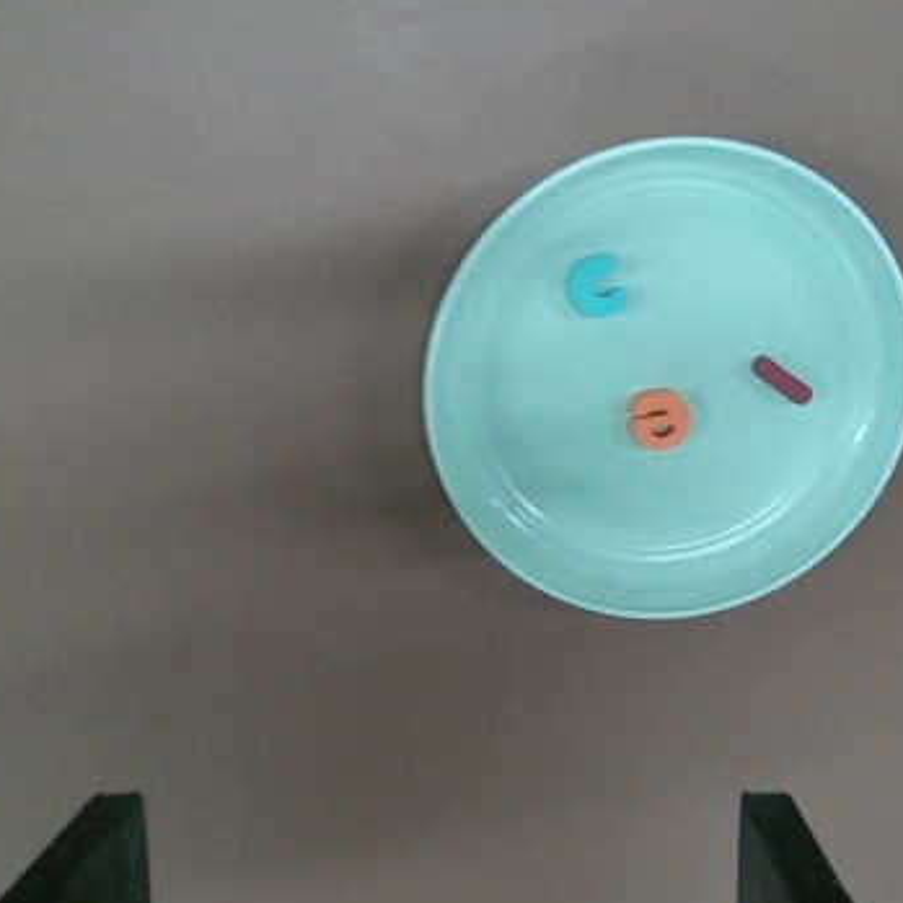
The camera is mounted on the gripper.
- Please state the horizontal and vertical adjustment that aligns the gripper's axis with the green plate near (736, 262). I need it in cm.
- 10.0 cm to the right, then 11.0 cm up.
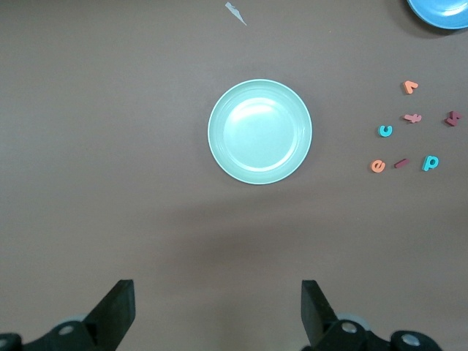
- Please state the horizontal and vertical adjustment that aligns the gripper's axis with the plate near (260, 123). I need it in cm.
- 5.7 cm to the right, then 13.4 cm up.
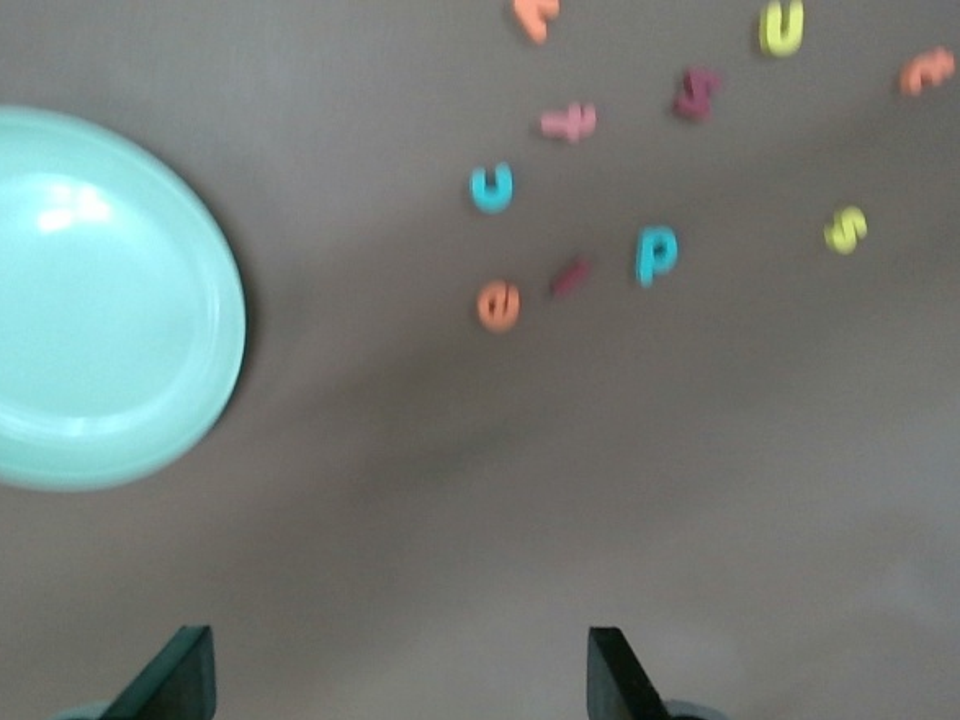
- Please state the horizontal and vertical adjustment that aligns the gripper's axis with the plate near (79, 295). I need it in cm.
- 19.2 cm to the left, then 10.4 cm up.
